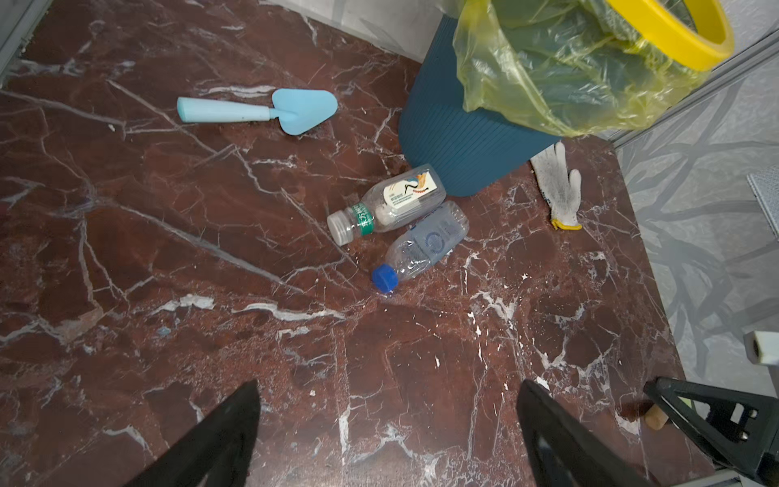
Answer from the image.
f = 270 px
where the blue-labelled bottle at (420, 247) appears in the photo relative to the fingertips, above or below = above
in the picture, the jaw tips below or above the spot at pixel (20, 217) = below
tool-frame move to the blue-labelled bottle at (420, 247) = right: 46 millimetres, down: 76 millimetres, forward: 251 millimetres
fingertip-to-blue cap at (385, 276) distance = 242 millimetres
